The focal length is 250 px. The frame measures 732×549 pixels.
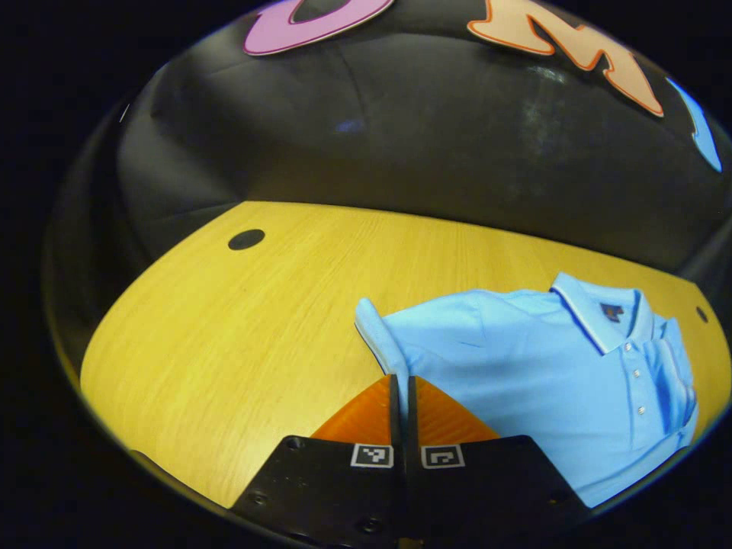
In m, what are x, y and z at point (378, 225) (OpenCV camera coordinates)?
(0.015, -0.073, 0.311)

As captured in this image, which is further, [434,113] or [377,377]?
[434,113]

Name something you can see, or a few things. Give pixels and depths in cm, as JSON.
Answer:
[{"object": "light blue polo shirt", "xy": [551, 381], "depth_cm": 12.0}, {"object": "yellow wooden table", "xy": [239, 344], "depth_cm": 17.3}]

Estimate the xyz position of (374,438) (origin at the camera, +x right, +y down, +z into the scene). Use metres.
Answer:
(0.000, 0.073, 0.076)

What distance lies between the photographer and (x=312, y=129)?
27.3 cm

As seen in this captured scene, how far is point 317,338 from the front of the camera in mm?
176

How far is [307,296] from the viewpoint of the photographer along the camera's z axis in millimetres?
213

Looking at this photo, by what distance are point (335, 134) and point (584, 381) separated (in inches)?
15.88

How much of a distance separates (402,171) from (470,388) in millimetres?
287

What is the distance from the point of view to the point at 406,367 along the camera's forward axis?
142 mm

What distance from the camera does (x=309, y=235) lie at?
29.9 centimetres

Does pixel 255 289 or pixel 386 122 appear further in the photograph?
pixel 386 122

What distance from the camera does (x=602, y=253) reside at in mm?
255

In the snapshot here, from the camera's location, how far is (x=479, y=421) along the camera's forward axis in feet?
0.264

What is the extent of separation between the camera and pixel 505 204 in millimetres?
277

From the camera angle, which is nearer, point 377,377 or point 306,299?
point 377,377

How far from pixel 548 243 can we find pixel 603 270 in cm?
9.8

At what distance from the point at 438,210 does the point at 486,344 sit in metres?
0.228
